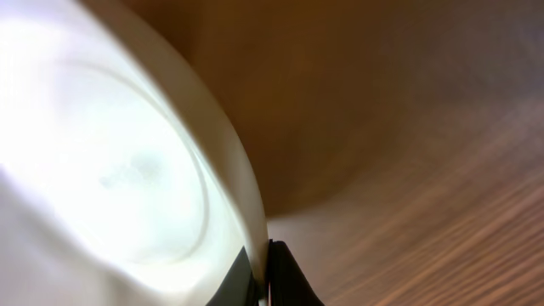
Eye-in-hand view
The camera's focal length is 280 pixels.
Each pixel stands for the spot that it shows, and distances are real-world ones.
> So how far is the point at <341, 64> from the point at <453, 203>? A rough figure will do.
About 0.10 m
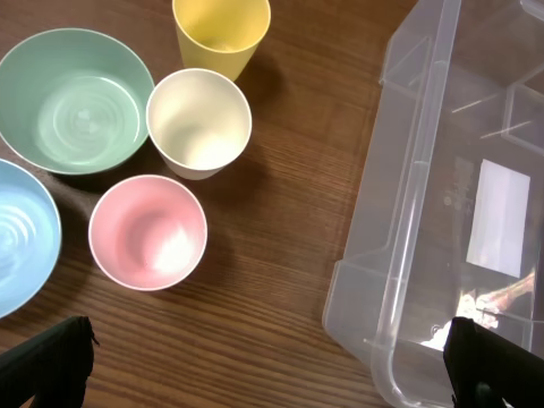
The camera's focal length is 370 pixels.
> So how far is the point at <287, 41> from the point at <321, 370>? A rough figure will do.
About 0.33 m
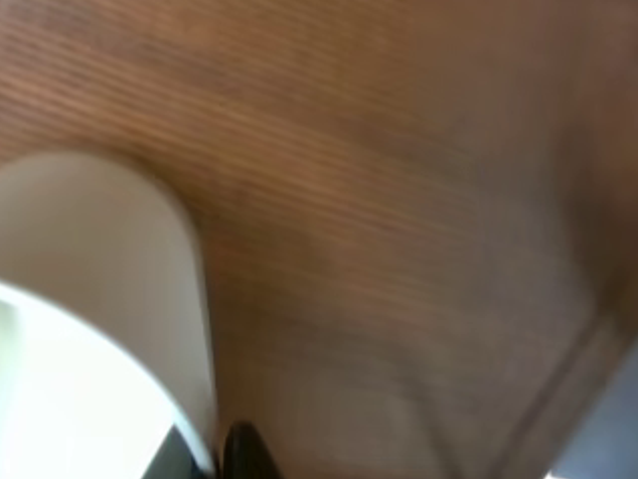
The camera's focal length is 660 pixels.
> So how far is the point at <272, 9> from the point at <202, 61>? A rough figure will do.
About 0.02 m
